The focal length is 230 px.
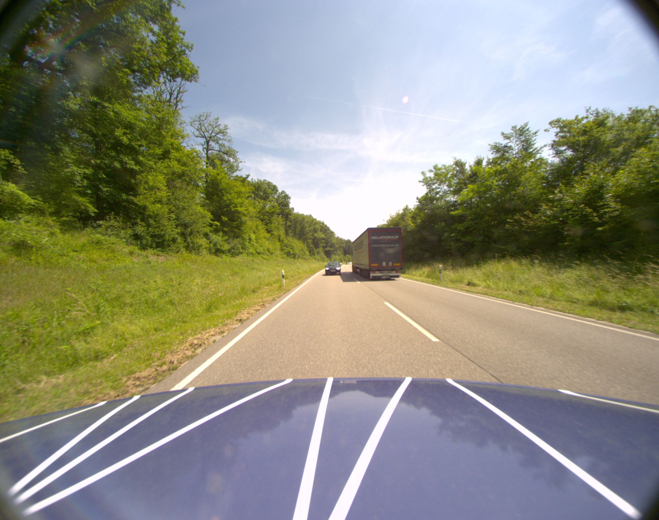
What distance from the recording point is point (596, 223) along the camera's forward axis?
11212 mm

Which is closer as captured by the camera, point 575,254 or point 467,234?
point 575,254

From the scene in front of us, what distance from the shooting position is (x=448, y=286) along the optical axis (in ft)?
43.7

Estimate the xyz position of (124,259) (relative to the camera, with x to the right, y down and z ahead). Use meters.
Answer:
(-10.05, -0.15, 11.27)

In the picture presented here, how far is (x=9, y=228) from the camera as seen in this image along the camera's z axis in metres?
7.58

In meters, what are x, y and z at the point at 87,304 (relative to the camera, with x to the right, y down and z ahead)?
(-6.82, 1.18, 6.48)

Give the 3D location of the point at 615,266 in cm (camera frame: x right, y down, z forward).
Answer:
(1097, 15, 891)

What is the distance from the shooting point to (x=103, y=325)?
17.5ft

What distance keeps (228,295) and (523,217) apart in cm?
2069

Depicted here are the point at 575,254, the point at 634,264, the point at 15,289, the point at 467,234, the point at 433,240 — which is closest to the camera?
the point at 15,289

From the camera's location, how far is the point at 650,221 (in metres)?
9.17

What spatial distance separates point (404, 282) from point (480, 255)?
1128 cm

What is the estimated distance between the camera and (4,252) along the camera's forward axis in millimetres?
7267

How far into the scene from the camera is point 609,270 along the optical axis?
32.6 ft

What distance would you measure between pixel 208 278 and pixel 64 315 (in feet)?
23.2

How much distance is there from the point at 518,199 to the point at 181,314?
901 inches

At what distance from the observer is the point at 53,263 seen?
769 centimetres

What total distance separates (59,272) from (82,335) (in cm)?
535

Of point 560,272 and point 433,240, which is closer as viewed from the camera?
point 560,272

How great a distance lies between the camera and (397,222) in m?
45.3

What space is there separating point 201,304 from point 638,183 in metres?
17.2

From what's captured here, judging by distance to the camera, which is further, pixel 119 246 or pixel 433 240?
pixel 433 240

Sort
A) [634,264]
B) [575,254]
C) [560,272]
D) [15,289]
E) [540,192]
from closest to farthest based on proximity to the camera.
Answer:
[15,289], [634,264], [560,272], [575,254], [540,192]
